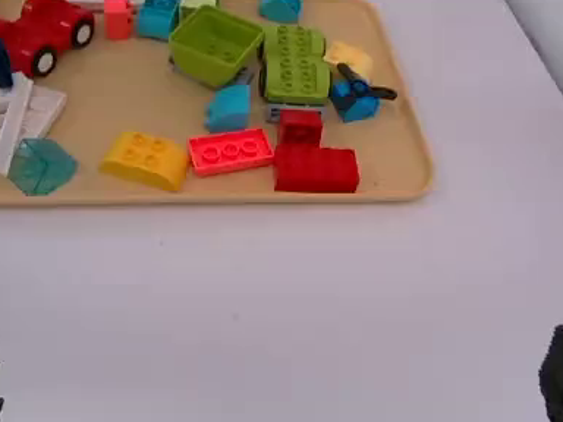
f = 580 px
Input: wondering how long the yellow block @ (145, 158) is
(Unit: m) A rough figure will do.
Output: 0.06 metres.
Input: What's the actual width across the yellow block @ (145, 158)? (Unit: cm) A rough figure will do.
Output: Close to 4 centimetres.
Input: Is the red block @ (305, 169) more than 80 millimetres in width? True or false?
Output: False
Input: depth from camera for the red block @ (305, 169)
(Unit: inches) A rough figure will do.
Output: Maybe 17 inches.
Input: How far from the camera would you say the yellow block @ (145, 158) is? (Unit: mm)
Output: It's about 425 millimetres away.
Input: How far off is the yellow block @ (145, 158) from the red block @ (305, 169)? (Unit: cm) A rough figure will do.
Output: About 12 centimetres apart.
